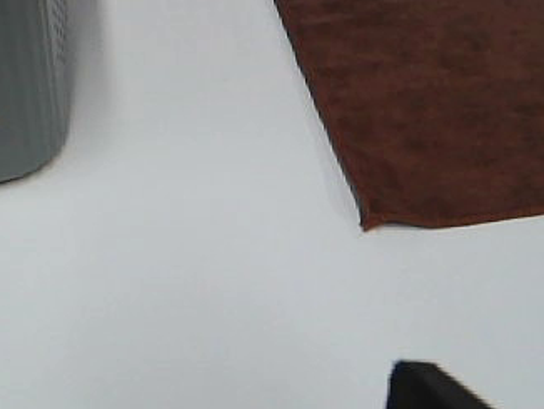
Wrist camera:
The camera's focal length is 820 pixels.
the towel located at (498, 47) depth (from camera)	0.576 m
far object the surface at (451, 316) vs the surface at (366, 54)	the surface at (366, 54)
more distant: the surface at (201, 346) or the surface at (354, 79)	the surface at (354, 79)
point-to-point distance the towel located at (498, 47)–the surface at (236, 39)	0.174 m
